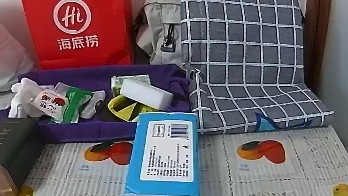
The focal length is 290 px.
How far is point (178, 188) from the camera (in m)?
0.330
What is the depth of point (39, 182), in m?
0.436
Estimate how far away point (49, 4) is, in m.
0.573
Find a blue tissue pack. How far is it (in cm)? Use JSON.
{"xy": [164, 162], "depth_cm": 36.1}
